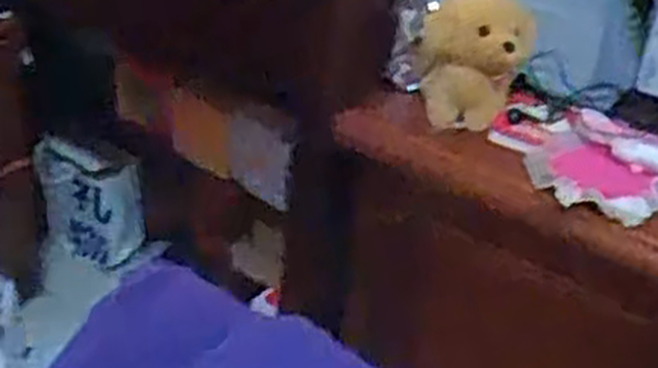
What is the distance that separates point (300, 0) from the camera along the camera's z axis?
0.927m

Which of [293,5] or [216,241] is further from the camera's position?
[216,241]

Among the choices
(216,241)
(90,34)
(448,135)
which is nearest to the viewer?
(448,135)

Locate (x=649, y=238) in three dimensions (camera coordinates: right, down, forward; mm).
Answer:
(265, 45, 872)

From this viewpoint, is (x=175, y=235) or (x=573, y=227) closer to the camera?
(x=573, y=227)

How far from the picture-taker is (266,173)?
47.26 inches

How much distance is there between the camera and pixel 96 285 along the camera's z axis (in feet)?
5.201

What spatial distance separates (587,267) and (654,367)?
119mm

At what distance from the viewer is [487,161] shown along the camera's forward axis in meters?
0.924

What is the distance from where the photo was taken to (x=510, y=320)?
0.936 metres

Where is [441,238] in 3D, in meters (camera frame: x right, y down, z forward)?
(0.100, 0.048, 0.917)

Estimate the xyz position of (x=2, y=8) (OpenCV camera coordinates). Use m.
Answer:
(-0.404, -0.218, 1.207)

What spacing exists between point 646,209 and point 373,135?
247 mm

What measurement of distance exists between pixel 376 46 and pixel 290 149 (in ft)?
0.559

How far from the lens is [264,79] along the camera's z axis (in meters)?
1.051

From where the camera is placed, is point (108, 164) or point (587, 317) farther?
point (108, 164)

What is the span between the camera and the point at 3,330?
1.240 m

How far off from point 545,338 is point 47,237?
854 millimetres

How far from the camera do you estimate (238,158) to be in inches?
47.02

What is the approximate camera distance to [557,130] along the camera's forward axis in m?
0.954

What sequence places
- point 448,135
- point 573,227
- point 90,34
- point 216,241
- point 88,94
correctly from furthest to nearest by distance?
point 216,241, point 88,94, point 90,34, point 448,135, point 573,227

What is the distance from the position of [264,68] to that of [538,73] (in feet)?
0.887

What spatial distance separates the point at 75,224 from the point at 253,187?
42.4cm
